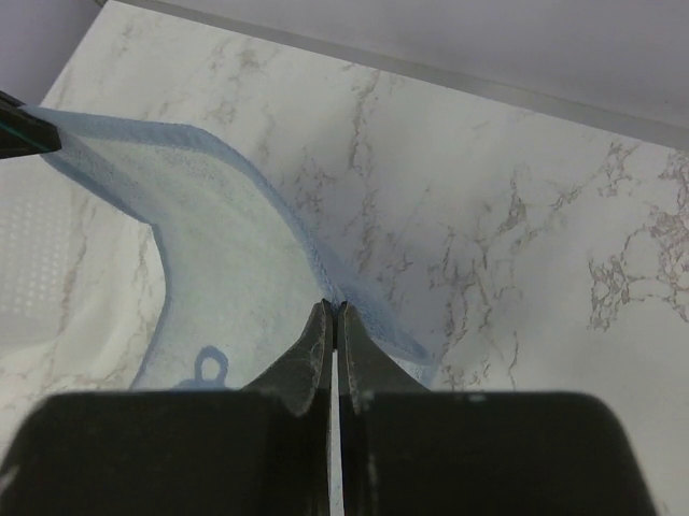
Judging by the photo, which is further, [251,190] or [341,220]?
[341,220]

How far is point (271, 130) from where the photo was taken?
1.394 ft

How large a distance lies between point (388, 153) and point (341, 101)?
7.9 centimetres

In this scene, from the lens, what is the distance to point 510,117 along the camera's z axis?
1.105 feet

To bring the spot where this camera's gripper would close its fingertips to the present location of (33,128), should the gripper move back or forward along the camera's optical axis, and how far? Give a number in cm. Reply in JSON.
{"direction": "forward", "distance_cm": 6.2}

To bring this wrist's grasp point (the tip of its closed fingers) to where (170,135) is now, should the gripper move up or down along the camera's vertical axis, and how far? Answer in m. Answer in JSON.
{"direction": "up", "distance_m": 0.084}

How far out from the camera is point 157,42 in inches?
21.19

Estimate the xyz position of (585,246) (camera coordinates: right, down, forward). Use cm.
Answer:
(16.9, -0.9, 29.1)

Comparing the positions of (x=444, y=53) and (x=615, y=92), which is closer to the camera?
(x=615, y=92)

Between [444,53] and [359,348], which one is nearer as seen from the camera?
[359,348]

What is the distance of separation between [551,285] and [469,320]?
6.1 cm

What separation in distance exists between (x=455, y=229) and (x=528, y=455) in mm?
308

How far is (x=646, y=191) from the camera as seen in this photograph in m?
0.286

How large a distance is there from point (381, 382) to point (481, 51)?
12.71 inches

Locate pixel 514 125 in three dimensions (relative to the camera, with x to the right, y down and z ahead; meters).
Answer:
(0.137, -0.107, 0.334)

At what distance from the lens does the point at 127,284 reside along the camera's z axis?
1.437 ft

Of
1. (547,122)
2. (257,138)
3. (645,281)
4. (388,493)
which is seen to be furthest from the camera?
(257,138)

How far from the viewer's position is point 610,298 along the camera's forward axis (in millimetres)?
276

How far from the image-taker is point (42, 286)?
1.595ft

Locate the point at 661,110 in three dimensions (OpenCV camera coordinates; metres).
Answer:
(0.219, -0.102, 0.285)

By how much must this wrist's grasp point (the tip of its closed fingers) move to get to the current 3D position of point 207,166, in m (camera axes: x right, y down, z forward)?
(-0.067, -0.068, 0.066)

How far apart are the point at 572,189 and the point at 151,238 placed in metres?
0.397

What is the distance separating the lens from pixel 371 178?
0.367 m

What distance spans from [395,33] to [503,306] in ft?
0.817

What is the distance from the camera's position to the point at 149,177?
0.765 ft

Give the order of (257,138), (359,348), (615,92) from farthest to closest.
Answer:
(257,138) → (615,92) → (359,348)

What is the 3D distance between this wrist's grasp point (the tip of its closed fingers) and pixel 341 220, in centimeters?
22.4
